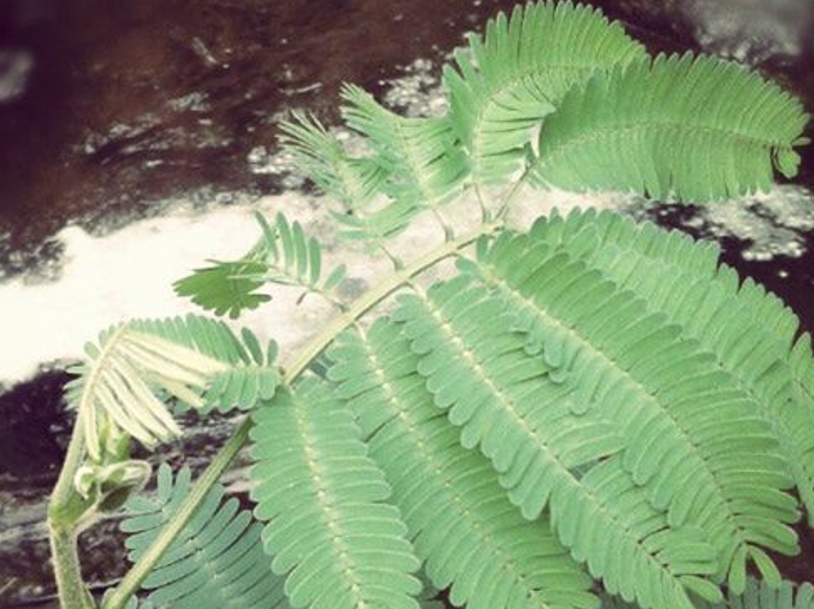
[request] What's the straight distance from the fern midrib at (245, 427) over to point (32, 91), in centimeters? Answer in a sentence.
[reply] I'd say 16.1 cm.
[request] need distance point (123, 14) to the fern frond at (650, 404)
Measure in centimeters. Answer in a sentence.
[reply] That's roughly 21.1 cm.
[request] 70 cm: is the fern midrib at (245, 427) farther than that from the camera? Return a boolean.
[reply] False
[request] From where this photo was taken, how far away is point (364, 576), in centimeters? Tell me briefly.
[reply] About 27.0 cm.
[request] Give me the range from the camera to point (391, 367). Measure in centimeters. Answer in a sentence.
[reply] I'd estimate 28.4 cm.
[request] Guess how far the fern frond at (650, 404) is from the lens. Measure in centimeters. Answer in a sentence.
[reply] It's 27.0 cm away.
